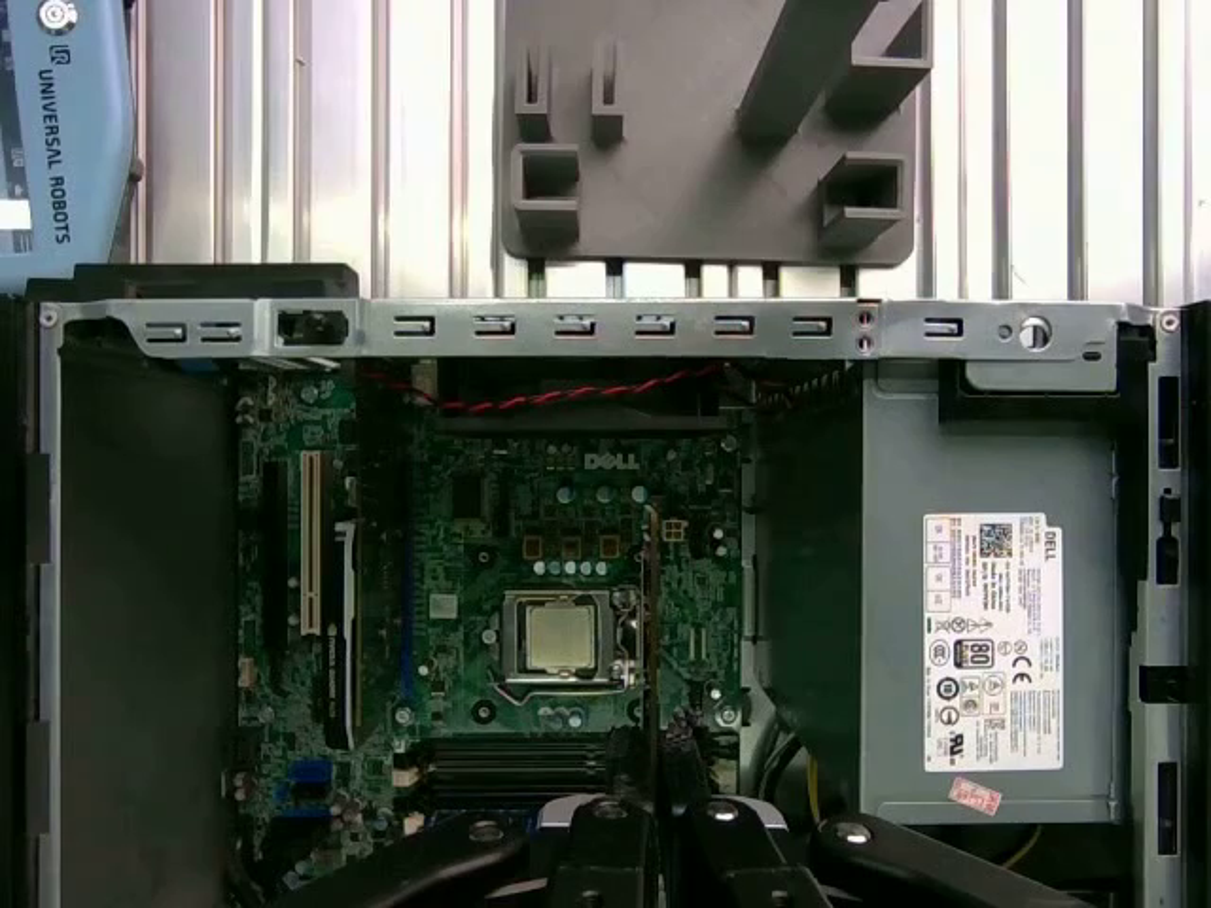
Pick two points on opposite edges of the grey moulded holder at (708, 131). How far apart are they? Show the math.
Real size: about 20.9 cm
Opposite edges: (500, 133), (914, 133)
Size in the image = 914 - 500 = 414 px
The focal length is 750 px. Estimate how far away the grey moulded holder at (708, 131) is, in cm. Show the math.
Distance from the camera = focal length * real size / size in the image = 750 * 20.9 / 414 = 37.9 cm
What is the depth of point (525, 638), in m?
0.357
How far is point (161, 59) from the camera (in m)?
0.373
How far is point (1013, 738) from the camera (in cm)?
22.3
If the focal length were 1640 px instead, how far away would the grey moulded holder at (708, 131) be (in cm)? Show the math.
Distance from the camera = focal length * real size / size in the image = 1640 * 20.9 / 414 = 82.8 cm
